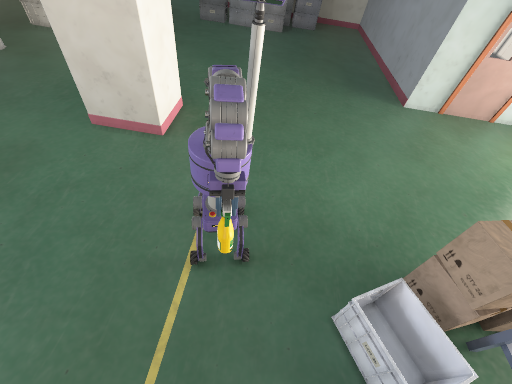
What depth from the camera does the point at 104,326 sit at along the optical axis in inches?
57.85

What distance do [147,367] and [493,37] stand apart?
498.0cm

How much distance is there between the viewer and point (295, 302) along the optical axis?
169.2 cm

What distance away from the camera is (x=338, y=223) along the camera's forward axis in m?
2.198

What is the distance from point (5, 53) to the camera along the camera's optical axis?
3610mm

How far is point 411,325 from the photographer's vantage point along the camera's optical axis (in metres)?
1.487

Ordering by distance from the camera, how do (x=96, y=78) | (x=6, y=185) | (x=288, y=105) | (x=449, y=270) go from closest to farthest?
(x=449, y=270) < (x=6, y=185) < (x=96, y=78) < (x=288, y=105)

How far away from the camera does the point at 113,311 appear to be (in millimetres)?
1528

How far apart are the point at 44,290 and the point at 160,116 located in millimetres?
1788

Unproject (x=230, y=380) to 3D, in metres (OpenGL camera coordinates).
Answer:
(-0.141, -1.043, -1.367)

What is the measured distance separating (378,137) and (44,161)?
3717mm

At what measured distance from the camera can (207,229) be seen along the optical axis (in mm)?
1636

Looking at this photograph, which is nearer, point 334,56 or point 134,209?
point 134,209

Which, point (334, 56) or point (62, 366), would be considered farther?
point (334, 56)

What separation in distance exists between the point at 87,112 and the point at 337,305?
326.4 centimetres

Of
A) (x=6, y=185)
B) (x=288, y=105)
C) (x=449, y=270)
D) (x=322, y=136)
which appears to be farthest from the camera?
(x=288, y=105)

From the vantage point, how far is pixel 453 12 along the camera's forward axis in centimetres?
314.2

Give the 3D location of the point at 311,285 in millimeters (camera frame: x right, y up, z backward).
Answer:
(401, -676, -1786)

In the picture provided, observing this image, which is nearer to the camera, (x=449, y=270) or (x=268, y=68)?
(x=449, y=270)

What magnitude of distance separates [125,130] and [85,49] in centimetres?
80.6

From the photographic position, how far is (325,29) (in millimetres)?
6556

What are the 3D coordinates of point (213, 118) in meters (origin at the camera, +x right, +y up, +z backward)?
(-0.094, 0.163, -0.548)

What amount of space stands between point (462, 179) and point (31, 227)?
164.82 inches
